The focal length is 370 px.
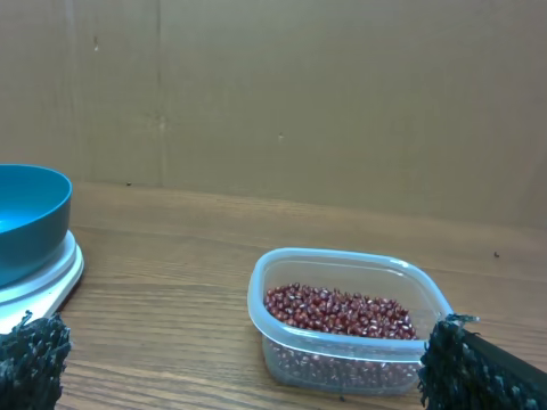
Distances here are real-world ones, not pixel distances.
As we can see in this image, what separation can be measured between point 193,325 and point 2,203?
25.4 centimetres

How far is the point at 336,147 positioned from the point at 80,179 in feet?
1.45

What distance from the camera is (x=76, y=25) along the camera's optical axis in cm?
52.4

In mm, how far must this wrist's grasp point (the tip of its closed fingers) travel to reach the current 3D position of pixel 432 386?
50

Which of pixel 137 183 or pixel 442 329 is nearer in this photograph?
pixel 442 329

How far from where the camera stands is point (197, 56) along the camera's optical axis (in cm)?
53.8

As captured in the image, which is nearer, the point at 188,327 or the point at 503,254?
the point at 188,327

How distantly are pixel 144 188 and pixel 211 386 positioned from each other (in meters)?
0.41

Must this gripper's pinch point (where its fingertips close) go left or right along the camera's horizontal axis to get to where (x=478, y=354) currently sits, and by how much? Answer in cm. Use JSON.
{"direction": "right", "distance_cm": 4.8}

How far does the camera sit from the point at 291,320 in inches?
12.30

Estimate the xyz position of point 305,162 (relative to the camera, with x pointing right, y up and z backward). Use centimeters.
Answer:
(5.1, 6.9, -60.4)

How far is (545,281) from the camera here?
48.9cm

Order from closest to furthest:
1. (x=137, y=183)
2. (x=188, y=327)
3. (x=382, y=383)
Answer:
(x=382, y=383), (x=188, y=327), (x=137, y=183)

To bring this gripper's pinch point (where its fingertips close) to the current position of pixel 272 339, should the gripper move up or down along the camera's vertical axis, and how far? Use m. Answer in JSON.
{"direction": "down", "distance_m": 0.061}

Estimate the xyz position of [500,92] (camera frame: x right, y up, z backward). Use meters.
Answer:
(0.325, 0.161, -0.548)

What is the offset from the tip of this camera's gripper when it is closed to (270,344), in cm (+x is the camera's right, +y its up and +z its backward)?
(0.4, -7.0, -18.2)

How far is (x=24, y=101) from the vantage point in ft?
1.89

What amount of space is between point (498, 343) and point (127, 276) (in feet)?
1.28

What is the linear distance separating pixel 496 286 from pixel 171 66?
531 millimetres

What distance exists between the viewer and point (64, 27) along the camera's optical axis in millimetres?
526

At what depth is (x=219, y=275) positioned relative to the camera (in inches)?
16.74

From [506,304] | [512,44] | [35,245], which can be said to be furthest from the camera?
[512,44]

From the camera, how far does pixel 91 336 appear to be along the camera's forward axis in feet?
1.05

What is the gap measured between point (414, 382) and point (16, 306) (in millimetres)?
334

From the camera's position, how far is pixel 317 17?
0.51 metres

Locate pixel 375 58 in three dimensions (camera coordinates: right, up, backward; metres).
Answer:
(0.144, 0.208, -0.533)

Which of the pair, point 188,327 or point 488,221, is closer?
point 188,327
